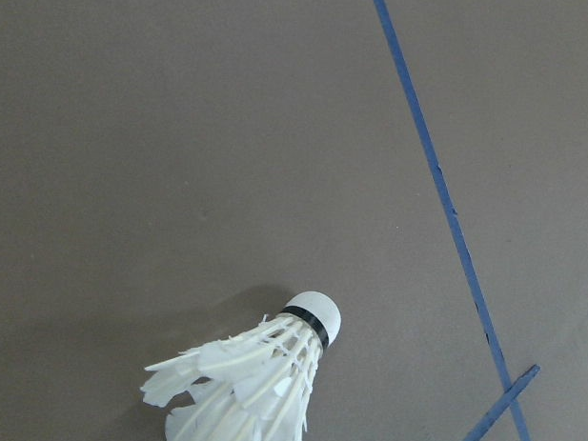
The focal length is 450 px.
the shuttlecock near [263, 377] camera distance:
15.5 cm
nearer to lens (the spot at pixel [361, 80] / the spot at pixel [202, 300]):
The spot at pixel [202, 300]
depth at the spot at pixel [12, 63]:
16.8 cm
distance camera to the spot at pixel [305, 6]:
24.8 cm
